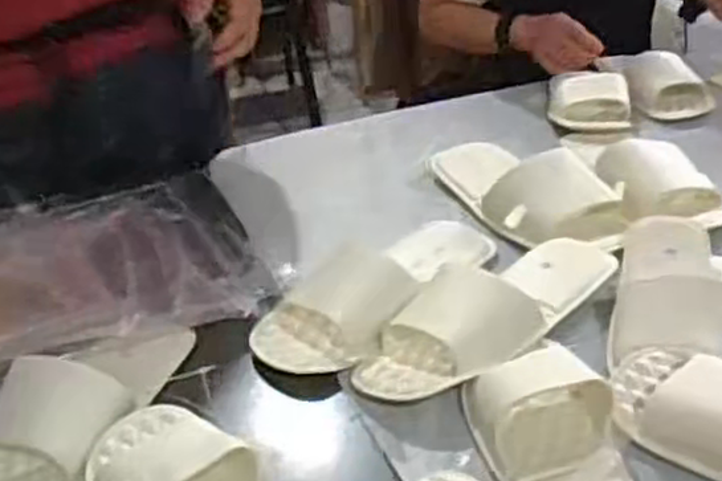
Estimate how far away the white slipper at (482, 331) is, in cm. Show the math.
Edge pixels: (349, 381), (612, 254)
Real size across the line of sight ≈ 25.2 cm
Size in pixels = √((612 − 349)² + (381 − 254)²) = 292 px
Focal length ≈ 920 px
Depth = focal length × real size / size in pixels = 920 × 25.2 / 292 = 79.4 cm
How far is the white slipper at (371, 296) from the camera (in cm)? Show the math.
Edge pixels: (271, 369), (461, 222)
Real size across the line of sight ≈ 22.2 cm
Size in pixels = √((461 − 271)² + (369 − 222)²) = 240 px
Depth = focal length × real size / size in pixels = 920 × 22.2 / 240 = 85.1 cm
